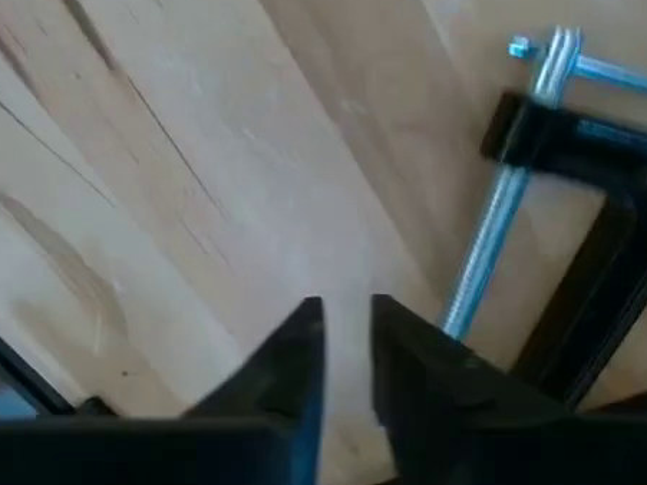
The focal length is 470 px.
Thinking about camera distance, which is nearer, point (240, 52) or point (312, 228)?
point (240, 52)

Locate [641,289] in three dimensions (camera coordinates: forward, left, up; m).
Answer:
(0.174, -0.117, -0.017)

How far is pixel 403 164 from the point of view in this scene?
17.2 cm

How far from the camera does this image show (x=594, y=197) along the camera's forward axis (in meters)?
0.173

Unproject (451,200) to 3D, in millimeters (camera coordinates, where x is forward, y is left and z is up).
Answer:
(177, -48, 16)

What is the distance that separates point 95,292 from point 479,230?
0.168 metres

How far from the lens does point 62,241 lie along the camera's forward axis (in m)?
0.197

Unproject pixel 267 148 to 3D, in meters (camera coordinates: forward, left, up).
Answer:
(0.173, 0.021, 0.035)

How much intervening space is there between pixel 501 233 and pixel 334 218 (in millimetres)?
63

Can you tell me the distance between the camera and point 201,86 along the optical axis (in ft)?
0.540

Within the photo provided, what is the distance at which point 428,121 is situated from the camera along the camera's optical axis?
0.165 m

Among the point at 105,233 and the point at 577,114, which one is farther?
the point at 105,233

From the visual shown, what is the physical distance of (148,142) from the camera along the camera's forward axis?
0.175m

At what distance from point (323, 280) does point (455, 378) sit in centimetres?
12.9

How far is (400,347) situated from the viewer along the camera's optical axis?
0.300 feet

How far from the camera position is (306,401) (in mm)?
61

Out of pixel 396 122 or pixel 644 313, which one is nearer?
pixel 396 122

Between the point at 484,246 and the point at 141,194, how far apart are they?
137mm

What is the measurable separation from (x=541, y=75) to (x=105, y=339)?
213mm

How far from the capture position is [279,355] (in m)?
0.072

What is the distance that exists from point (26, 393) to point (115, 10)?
0.194 meters
